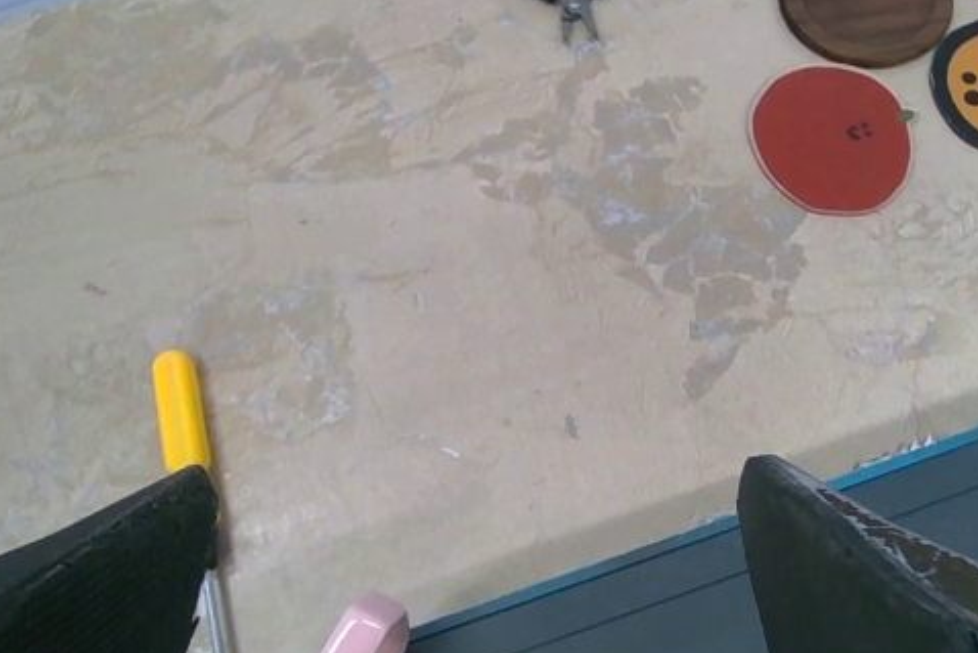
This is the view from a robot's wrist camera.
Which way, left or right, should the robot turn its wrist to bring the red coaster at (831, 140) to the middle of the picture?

right

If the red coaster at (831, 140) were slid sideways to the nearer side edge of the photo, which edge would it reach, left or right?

right

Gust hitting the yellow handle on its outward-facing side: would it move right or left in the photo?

right

